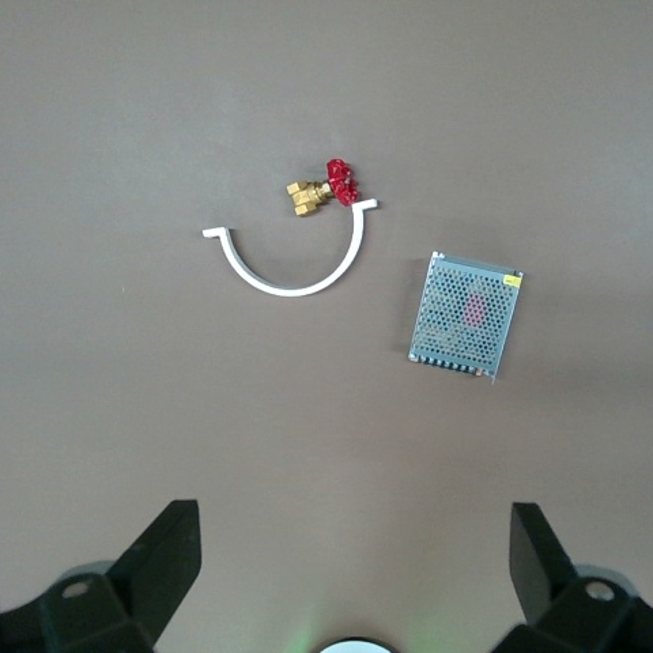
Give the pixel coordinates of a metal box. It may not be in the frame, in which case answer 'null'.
465,317
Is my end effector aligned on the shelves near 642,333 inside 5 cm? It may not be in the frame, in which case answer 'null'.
null
